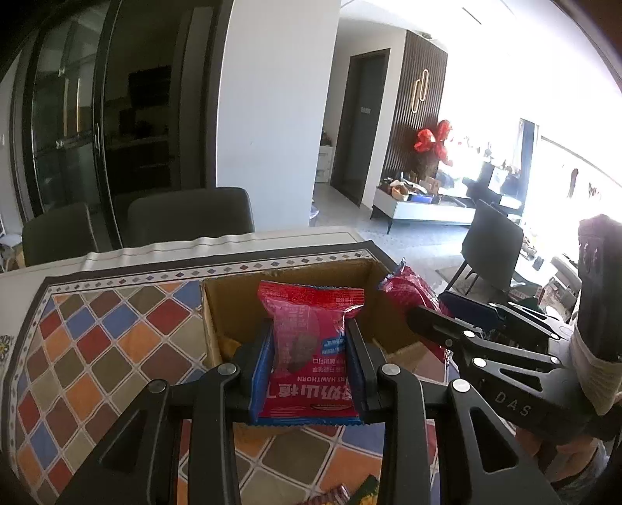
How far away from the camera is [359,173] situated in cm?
303.2

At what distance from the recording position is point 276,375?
4.01 inches

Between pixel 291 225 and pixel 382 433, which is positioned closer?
pixel 382 433

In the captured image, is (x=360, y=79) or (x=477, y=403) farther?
(x=360, y=79)

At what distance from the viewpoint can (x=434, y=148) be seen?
216.3 centimetres

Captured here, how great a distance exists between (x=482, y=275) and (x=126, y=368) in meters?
1.638

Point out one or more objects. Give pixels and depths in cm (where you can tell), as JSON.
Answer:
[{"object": "pink packet", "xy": [407, 288], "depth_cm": 16.0}, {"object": "multicoloured diamond cloth", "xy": [97, 350]}, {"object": "red hawthorn snack packet", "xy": [307, 350], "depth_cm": 10.6}, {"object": "open cardboard box", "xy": [215, 310], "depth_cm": 27.1}]

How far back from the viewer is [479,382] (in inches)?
3.02

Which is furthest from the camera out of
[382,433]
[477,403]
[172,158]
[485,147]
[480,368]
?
[485,147]

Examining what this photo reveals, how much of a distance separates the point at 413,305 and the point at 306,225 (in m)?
1.502

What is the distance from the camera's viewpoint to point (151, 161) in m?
2.391

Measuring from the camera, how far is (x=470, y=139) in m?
2.365

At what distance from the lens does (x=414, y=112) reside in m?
1.983

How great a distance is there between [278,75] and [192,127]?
22.25 inches

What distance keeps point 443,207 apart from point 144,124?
12.955 ft

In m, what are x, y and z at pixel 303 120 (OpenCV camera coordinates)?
(-0.025, -0.811, 1.172)

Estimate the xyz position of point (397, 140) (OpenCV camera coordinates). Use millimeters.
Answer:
(970, -1332, 2203)

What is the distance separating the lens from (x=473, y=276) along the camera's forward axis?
6.246 ft
